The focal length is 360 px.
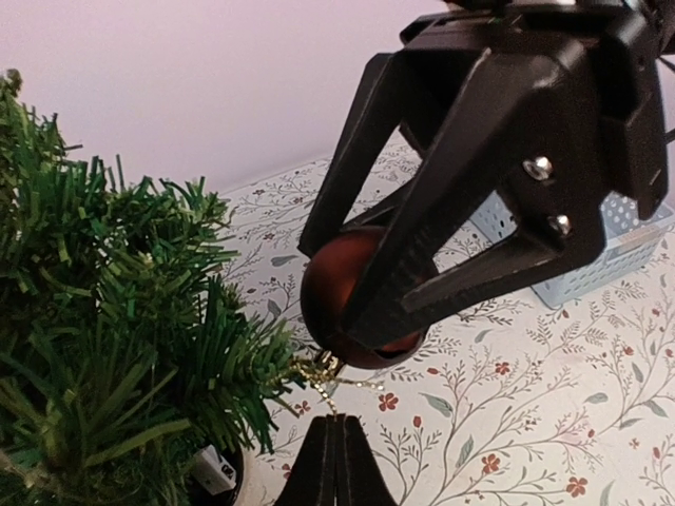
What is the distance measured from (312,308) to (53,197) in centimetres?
8.5

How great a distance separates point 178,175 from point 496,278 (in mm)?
546

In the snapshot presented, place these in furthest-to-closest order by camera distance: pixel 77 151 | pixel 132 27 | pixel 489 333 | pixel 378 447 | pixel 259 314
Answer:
pixel 77 151
pixel 132 27
pixel 259 314
pixel 489 333
pixel 378 447

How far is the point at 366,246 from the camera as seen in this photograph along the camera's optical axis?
111 mm

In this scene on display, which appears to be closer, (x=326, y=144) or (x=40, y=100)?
(x=40, y=100)

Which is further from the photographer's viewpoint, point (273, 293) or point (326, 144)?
point (326, 144)

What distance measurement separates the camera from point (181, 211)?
0.361ft

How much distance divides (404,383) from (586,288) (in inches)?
8.78

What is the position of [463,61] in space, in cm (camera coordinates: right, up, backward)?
(3.6, 5.2, -8.7)

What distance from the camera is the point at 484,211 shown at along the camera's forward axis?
403 mm

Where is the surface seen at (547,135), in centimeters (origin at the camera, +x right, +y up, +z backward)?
(4.5, 2.4, -6.4)

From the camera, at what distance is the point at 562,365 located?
26.7cm

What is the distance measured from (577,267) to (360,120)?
0.273ft

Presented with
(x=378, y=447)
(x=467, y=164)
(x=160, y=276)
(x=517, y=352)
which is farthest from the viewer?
(x=517, y=352)

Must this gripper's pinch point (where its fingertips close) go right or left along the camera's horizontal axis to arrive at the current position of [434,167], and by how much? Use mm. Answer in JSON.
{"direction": "right", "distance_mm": 22}

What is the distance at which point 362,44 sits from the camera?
1.901 feet

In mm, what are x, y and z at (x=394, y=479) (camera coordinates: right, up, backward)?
(43, -163, -217)

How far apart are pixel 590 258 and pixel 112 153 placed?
0.569 metres

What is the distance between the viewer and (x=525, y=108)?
0.198 ft

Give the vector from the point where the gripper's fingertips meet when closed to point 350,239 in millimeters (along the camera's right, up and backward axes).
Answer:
(5, 55, -22)

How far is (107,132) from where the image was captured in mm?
437

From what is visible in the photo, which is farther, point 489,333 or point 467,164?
point 489,333

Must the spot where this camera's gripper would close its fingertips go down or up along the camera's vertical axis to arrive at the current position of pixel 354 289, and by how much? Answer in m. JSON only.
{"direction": "up", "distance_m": 0.041}

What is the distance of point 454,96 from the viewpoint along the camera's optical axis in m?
0.108

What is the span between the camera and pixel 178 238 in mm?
109

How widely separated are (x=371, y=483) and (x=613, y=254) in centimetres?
35.4

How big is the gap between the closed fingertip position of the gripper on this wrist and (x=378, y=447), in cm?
17.7
